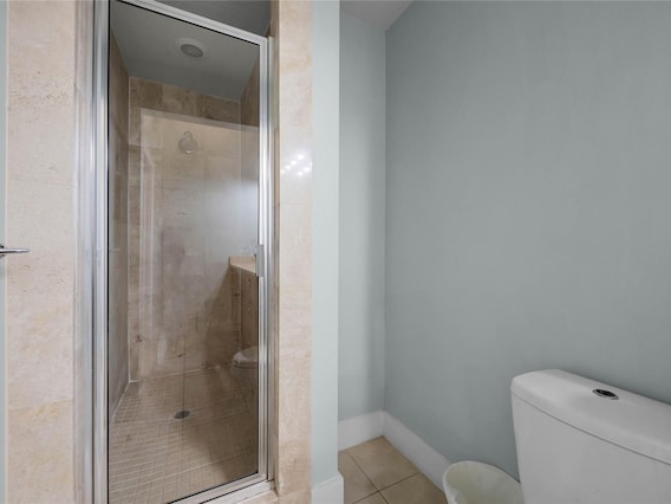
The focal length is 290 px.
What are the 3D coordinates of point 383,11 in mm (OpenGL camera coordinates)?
(263, 1327, -1612)

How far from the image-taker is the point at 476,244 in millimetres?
1231

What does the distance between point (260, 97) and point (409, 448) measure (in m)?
1.84

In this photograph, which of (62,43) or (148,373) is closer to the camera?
(62,43)

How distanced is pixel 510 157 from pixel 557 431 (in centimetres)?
89

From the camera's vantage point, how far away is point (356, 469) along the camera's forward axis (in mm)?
1487

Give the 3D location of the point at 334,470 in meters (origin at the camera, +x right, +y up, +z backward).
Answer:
(0.00, -0.91, -1.22)

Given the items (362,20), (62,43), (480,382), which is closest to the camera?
(62,43)

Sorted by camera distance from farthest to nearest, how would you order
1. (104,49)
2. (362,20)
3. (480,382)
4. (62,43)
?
(362,20)
(480,382)
(104,49)
(62,43)

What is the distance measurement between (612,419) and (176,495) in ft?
4.48

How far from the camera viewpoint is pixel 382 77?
1.75 m

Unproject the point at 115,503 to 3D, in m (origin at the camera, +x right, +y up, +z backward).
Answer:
(-0.75, -0.85, -0.99)

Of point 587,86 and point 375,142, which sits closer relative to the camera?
point 587,86

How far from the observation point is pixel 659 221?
29.2 inches

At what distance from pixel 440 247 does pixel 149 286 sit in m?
1.25

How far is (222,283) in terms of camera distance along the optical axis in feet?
3.92

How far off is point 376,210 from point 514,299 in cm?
88

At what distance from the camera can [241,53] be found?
1188mm

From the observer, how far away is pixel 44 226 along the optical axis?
0.80 metres

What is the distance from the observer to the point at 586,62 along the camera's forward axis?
34.7 inches

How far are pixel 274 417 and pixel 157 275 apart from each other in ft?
2.35

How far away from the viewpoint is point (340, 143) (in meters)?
1.63

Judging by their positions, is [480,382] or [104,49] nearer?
[104,49]
